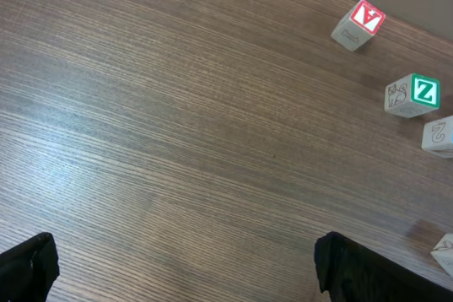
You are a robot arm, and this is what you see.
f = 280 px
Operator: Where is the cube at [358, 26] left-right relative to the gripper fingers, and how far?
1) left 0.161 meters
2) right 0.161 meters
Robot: 2) right 0.161 meters
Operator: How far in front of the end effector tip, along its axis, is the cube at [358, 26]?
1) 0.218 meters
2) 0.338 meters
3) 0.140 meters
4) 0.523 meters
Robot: 1) 0.218 meters
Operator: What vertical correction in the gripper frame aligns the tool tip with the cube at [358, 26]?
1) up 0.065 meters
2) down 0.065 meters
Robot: 1) up 0.065 meters
